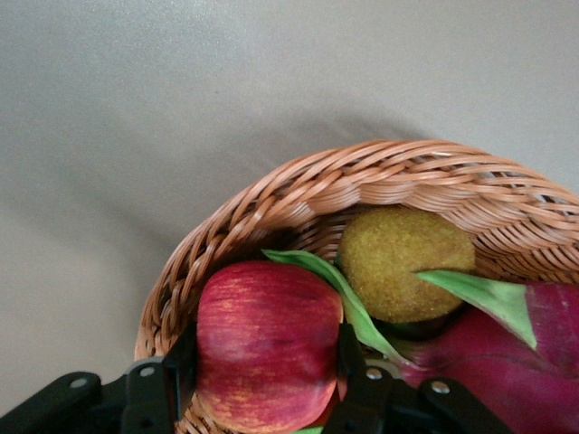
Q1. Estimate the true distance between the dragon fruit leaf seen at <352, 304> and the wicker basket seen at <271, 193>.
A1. About 6.2 cm, straight-line.

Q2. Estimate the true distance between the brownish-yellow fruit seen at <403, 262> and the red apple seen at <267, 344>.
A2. About 6.9 cm, straight-line.

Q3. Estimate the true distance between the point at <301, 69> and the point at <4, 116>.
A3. About 17.2 cm, straight-line.

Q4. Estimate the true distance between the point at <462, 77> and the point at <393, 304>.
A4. About 13.3 cm, straight-line.

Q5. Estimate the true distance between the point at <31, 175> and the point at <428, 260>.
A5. About 22.7 cm, straight-line.

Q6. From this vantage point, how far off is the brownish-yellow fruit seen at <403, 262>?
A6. Estimated at 15.5 cm.

